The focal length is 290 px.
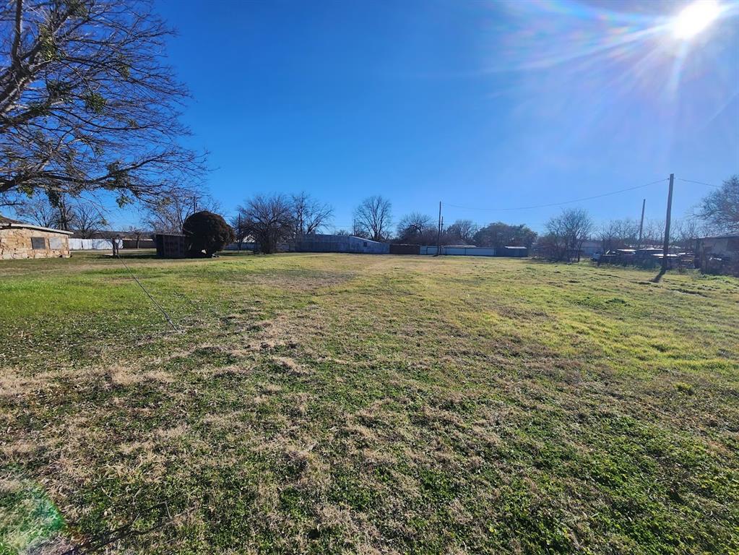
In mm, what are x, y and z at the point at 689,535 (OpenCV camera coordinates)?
(1899, 1528, 1742)

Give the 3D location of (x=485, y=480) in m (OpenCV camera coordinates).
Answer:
(0.83, 1.46, 2.11)

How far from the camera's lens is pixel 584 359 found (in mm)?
4531

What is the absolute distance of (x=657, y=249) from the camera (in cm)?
3409

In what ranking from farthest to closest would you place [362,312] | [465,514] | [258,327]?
[362,312]
[258,327]
[465,514]

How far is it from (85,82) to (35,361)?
3.52 metres

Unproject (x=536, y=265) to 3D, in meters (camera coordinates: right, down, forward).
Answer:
(15.27, -1.09, 26.88)

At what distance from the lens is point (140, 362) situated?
3939 mm

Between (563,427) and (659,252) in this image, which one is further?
(659,252)

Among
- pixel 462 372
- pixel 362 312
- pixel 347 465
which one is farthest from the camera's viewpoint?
pixel 362 312

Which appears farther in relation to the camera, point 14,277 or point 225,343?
point 14,277

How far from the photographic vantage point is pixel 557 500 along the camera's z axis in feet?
6.41

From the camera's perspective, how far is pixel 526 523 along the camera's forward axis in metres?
1.79

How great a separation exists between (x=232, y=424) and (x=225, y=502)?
0.88 meters

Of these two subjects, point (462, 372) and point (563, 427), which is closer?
point (563, 427)

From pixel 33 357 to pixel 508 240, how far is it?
75818mm

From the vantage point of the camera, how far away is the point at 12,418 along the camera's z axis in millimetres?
2648

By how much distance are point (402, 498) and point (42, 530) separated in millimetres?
2031

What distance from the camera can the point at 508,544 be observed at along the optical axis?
1.65 meters

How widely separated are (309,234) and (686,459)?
4863cm

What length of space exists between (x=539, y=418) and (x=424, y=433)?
1240 millimetres

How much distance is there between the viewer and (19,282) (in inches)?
354

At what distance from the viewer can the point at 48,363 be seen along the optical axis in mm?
3789
